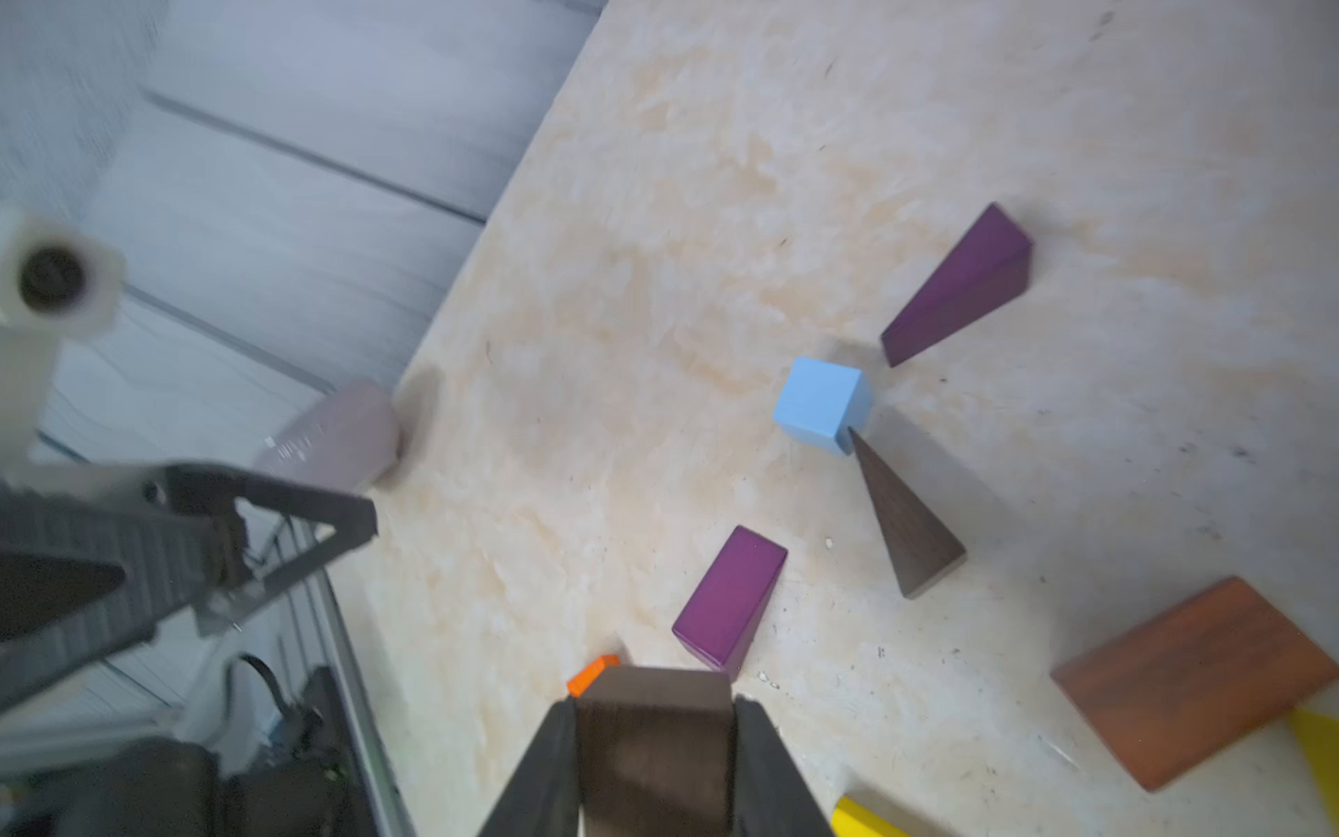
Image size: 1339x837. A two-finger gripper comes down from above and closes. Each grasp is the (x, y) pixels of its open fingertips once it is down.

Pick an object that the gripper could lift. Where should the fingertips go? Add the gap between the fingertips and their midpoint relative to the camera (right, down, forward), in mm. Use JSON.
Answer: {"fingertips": [[864, 305], [1107, 300]], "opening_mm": 84, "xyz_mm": [129, -55, 196]}

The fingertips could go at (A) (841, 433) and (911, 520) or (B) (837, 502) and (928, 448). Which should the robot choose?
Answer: B

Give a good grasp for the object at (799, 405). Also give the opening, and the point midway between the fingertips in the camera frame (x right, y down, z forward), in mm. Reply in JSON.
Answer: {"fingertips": [[840, 490], [902, 442]], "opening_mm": 31, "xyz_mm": [90, 9, 202]}

